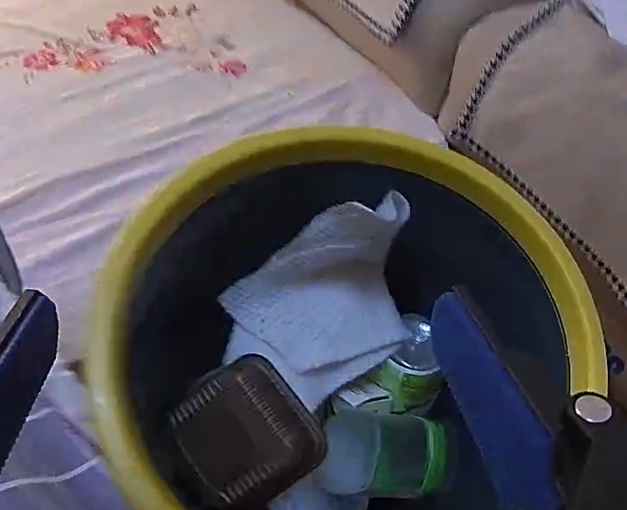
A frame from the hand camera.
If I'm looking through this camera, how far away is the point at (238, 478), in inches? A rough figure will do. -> Around 9 inches.
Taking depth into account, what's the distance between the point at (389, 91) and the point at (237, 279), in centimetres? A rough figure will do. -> I'd say 80 centimetres.
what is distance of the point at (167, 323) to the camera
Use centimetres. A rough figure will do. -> It's 24 centimetres away.
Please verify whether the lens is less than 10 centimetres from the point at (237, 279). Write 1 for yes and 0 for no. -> 0
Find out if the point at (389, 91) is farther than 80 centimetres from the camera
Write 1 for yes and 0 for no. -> 1
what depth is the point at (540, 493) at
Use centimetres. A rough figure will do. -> Its depth is about 7 centimetres.
